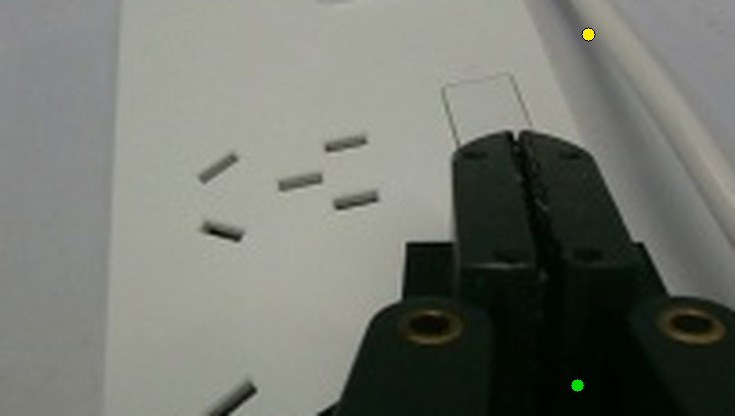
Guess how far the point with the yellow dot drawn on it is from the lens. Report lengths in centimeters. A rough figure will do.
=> 18
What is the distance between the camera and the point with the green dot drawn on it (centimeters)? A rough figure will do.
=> 8
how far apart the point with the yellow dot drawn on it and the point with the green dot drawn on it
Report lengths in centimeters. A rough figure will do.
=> 12
